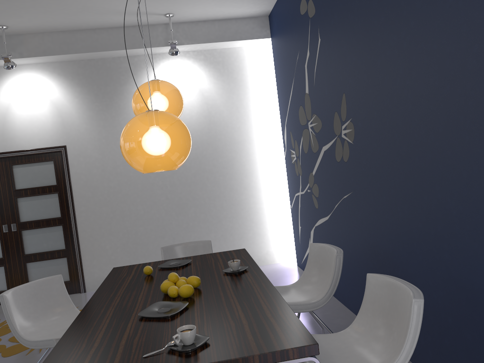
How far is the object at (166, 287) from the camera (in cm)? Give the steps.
Edge pixels: (171, 281), (162, 291)
True size ≈ 8.2 cm
Size in the image = sqrt((171 - 162)^2 + (291 - 281)^2) = 13 px
Focal length ≈ 420 px
Depth = focal length * true size / size in the image = 420 * 8.2 / 13 = 264.9 cm
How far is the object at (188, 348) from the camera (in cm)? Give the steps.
Edge pixels: (176, 351), (208, 336)
True size ≈ 14.9 cm
Size in the image = sqrt((208 - 176)^2 + (351 - 336)^2) = 35 px
Depth = focal length * true size / size in the image = 420 * 14.9 / 35 = 178.8 cm
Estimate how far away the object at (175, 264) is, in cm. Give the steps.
Edge pixels: (159, 265), (190, 262)
True size ≈ 24.7 cm
Size in the image = sqrt((190 - 159)^2 + (265 - 262)^2) = 31 px
Depth = focal length * true size / size in the image = 420 * 24.7 / 31 = 334.6 cm
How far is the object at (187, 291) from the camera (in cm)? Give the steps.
Edge pixels: (178, 291), (194, 291)
True size ≈ 9.3 cm
Size in the image = 194 - 178 = 16 px
Depth = focal length * true size / size in the image = 420 * 9.3 / 16 = 244.1 cm
